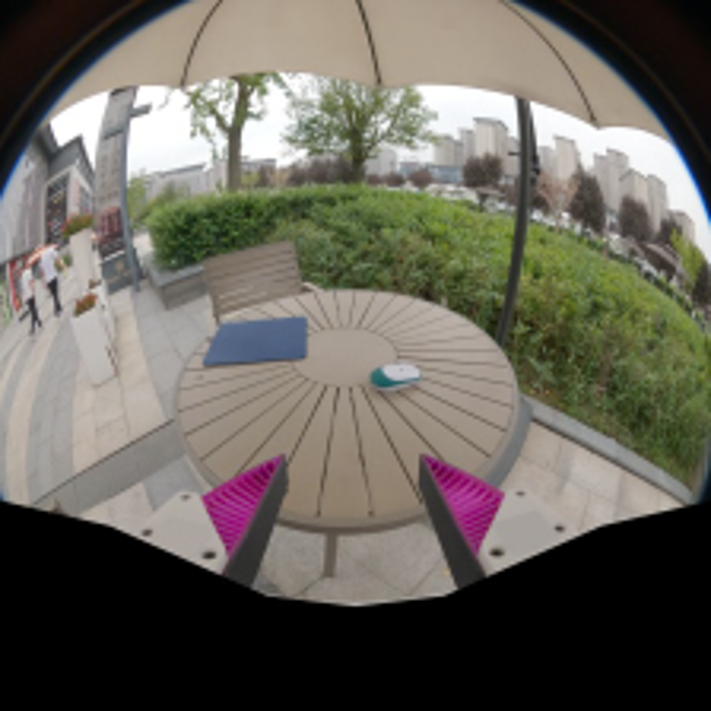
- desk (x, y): (334, 430)
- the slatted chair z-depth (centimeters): 123.3
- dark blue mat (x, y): (258, 341)
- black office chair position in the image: No black office chair in view.
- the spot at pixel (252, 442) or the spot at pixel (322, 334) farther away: spot at pixel (322, 334)
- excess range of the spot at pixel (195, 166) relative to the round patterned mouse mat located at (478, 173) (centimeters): Can't see any round patterned mouse mat.
